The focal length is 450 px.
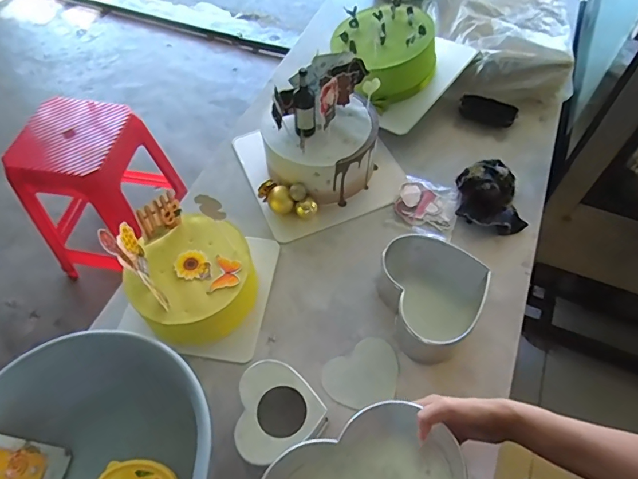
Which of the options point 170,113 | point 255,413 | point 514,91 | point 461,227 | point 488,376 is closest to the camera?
point 255,413

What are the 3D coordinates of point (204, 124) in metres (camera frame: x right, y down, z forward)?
(-0.456, -0.456, 1.785)

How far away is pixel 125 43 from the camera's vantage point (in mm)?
2143

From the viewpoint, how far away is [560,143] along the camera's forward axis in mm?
852

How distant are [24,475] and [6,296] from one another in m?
1.11

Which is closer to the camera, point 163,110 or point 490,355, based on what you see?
point 490,355

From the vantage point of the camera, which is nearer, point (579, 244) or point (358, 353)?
point (358, 353)

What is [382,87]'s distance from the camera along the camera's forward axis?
2.756 ft

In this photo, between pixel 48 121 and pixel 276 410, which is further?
pixel 48 121

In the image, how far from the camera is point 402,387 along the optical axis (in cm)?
60.7

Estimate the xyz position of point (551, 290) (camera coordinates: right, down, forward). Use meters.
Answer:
(0.681, 0.150, 1.316)

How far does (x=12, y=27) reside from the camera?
2.31 m

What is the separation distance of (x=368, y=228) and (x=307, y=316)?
19.2 centimetres

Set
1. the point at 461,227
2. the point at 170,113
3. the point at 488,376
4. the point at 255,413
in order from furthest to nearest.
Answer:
the point at 170,113 > the point at 461,227 > the point at 488,376 > the point at 255,413

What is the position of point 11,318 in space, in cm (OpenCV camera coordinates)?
(-97.5, 25.1, 142.5)

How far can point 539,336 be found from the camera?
4.175ft

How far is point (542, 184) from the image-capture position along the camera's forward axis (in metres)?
0.81

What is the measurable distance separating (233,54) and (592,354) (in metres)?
1.83

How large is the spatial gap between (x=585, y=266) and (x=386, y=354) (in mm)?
578

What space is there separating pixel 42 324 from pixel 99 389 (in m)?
1.01

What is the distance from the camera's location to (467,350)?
0.64 metres

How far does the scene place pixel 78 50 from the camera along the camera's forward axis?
7.003 feet

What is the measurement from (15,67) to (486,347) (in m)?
2.38
